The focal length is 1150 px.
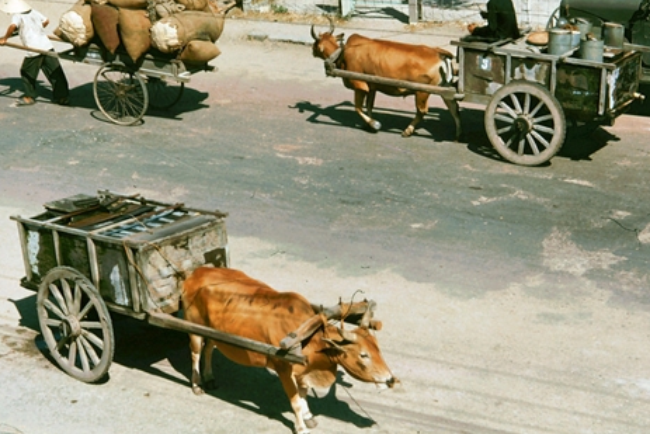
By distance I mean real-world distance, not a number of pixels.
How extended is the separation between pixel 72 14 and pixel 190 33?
1.90 metres

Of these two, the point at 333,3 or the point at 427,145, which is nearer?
the point at 427,145

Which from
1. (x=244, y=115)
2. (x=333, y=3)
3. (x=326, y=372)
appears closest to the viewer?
(x=326, y=372)

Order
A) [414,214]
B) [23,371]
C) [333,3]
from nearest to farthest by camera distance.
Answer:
[23,371] → [414,214] → [333,3]

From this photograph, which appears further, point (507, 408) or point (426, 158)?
point (426, 158)

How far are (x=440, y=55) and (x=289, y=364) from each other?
814cm

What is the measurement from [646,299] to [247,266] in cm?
444

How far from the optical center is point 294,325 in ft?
30.8

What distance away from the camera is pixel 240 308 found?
9.69 m

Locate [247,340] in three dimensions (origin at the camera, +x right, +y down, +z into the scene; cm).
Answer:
(-63, 101, 942)

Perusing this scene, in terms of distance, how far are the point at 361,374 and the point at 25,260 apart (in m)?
3.80

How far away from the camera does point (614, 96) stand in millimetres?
15045

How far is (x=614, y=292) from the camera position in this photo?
12.2 meters

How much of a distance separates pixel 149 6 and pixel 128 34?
0.54m

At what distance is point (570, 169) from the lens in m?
15.7

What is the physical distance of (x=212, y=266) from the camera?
10640 mm

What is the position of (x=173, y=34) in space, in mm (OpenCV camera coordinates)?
(-2232, -2686, 16942)

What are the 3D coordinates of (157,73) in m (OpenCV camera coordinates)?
(-2.53, -2.17, 17.43)

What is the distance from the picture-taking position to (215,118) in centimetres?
1859

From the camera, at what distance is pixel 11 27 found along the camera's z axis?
61.7 ft

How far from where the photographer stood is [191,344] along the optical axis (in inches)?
404

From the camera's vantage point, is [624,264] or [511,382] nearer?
[511,382]

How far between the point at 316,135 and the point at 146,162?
2.65m
